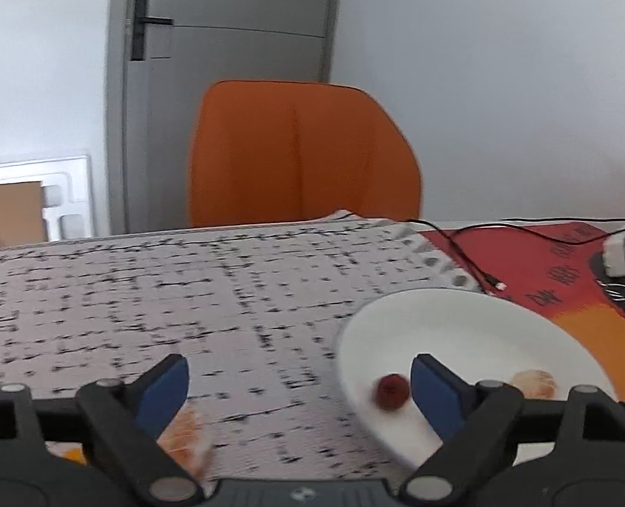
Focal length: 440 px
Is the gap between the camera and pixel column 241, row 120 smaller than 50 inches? Yes.
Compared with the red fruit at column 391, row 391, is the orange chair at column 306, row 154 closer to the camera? No.
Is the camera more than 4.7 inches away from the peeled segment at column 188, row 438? Yes.
